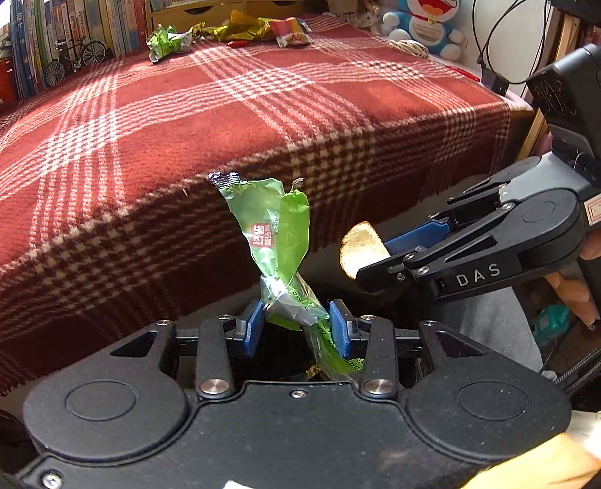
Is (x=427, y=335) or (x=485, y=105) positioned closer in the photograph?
(x=427, y=335)

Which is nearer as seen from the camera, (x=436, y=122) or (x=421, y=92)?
(x=436, y=122)

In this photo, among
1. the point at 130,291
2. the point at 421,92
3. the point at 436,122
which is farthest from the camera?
the point at 421,92

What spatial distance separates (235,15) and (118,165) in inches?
14.26

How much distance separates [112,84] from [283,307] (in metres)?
0.385

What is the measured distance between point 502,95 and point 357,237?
50.0 cm

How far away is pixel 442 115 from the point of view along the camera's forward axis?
270 millimetres

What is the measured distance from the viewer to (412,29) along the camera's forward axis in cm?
49.5

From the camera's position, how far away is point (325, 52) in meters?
0.384

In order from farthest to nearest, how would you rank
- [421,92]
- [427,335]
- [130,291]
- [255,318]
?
[421,92] > [130,291] > [255,318] > [427,335]

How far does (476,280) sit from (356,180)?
0.179 metres

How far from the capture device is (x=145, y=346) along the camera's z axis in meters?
0.081

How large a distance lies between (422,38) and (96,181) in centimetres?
71.5

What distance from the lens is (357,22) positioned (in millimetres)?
591

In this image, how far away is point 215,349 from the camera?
0.077 metres

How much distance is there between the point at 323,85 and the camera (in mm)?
266

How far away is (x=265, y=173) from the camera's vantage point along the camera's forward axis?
0.197m

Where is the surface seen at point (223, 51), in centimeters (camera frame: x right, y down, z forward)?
(-11.7, -28.8, 35.8)

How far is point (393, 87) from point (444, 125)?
8.0 centimetres

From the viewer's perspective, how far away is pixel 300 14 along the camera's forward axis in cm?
61.2

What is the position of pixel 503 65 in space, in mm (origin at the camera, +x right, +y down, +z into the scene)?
(488, -406, 435)

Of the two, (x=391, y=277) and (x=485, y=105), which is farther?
(x=485, y=105)

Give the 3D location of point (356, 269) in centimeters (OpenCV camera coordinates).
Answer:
(4.1, 2.4, 19.6)
